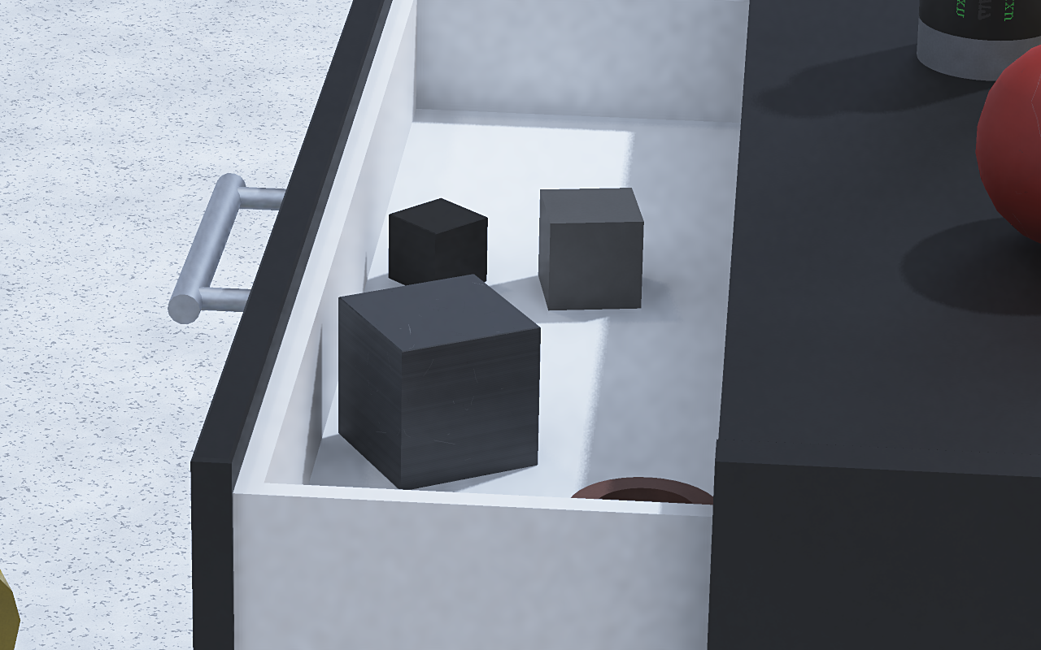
Q: Which one's further back, the spot at pixel (x=31, y=136) or the spot at pixel (x=951, y=49)?
A: The spot at pixel (x=31, y=136).
Q: So is the block @ (x=438, y=381) further from the camera than 0.6 m, would you say? (yes/no)
A: Yes.
Q: Compute the depth difference, the spot at pixel (x=725, y=225) minus the spot at pixel (x=808, y=521).
A: About 0.38 m.
Q: Tell me if the cube @ (x=590, y=249) is farther away than the spot at pixel (x=260, y=500). (yes/no)
A: Yes.
Q: Checking: how far is the spot at pixel (x=872, y=488) from my camera right now?
A: About 1.15 m.
Q: If I'm looking through this camera, how far away is the spot at pixel (x=715, y=427)?
A: About 1.36 m.
Q: Checking: how far is the block @ (x=438, y=381) from the cube @ (x=590, y=249)?
A: About 0.16 m.
Q: Checking: how far is the spot at pixel (x=260, y=500) from the spot at pixel (x=808, y=521)?
A: About 0.16 m.
